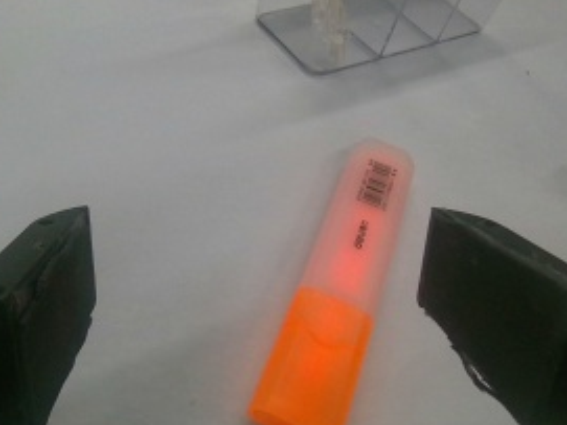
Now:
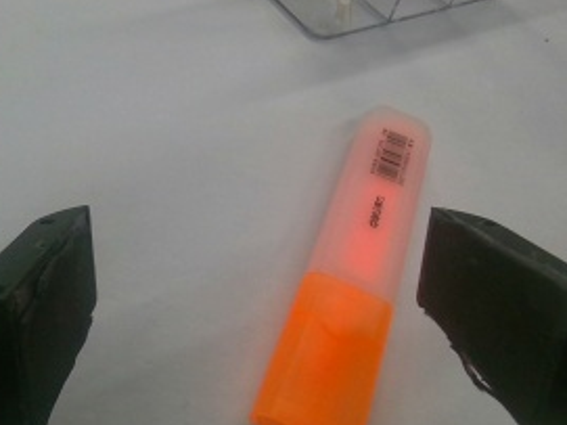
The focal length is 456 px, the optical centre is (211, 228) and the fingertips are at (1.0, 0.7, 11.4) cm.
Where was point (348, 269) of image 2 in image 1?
[334, 285]
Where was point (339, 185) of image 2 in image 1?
[329, 210]
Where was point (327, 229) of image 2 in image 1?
[317, 249]
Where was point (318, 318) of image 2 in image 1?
[306, 328]
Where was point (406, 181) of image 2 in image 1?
[389, 206]
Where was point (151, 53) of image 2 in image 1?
[161, 89]
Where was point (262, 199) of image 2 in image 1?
[260, 222]
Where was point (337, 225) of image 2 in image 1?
[326, 246]
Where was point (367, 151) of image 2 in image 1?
[354, 180]
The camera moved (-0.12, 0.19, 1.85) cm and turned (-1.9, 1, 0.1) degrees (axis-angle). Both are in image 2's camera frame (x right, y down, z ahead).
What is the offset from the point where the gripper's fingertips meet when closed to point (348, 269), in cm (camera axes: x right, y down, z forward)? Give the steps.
In image 1: (334, 285)
Lens distortion: small
Corrected for the turn = (334, 285) rotated by (1.9, -1, -0.1) degrees = (325, 269)
Parallax in x = 325 - 348 = -23 px
Pixels from centre = 325 - 211 = 114 px
Depth = (focal length * move right - pixels from centre * move ahead) / parallax = (456 * (-0.12) - 114 * 1.85) / (-23) = (-54.72 - 210.9) / (-23) = -265.62 / (-23) = 11.5 cm
Right of the camera = (x - centre x) * depth / focal length = (348 - 211) * 11.5 / 456 = 3.5 cm
Down from the camera = (y - centre y) * depth / focal length = (269 - 228) * 11.5 / 456 = 1.0 cm
From the fingertips = (right, down, depth) - fingertips = (3.5, 1.0, 11.5) - (1.0, 0.7, 11.4) = (2.5, 0.3, 0.1) cm
Between the fingers? maybe
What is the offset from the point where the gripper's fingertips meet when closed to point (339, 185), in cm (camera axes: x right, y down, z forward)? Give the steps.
In image 1: (329, 210)
Lens distortion: small, but the parallax is too slight for a reliable depth
Depth by eye ≈ 14.1 cm
Right of the camera = (x - centre x) * depth / focal length = (339 - 211) * 14.1 / 456 = 4.0 cm
Down from the camera = (y - centre y) * depth / focal length = (185 - 228) * 14.1 / 456 = -1.3 cm
From the fingertips = (right, down, depth) - fingertips = (4.0, -1.3, 14.1) - (1.0, 0.7, 11.4) = (3.0, -2.0, 2.7) cm
Between the fingers? no
